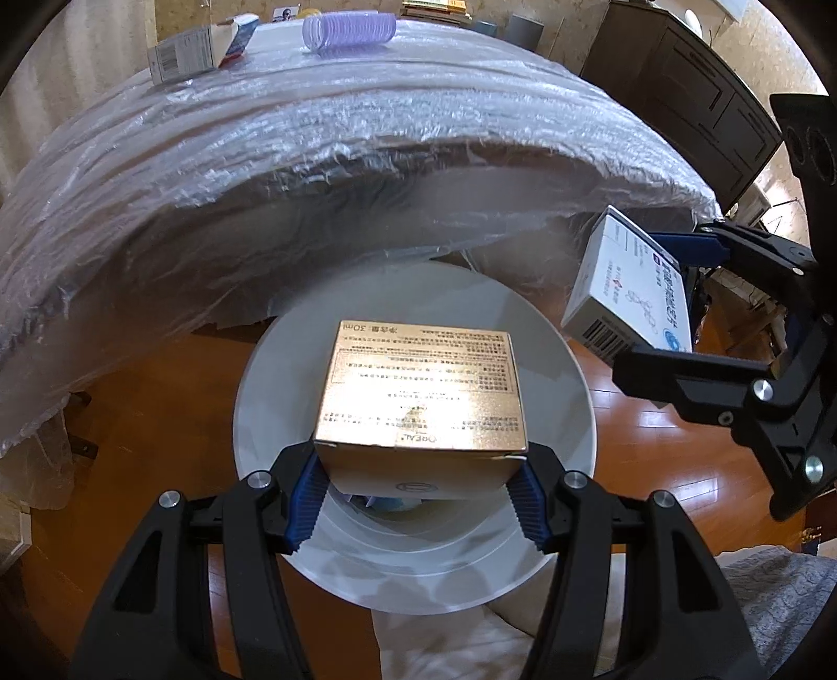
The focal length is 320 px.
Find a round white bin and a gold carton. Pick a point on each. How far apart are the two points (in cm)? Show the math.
Round white bin: at (443, 556), depth ≈ 23.7 cm
Gold carton: at (422, 411), depth ≈ 8.2 cm
Offset across the image ≈ 16.9 cm
Depth offset = 23.7 − 8.2 = 15.5 cm
Distance = √(offset across the image² + depth offset²) = √(16.9² + 15.5²) = 22.9 cm
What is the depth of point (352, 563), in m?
0.197
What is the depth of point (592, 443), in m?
0.229
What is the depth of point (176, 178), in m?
0.072
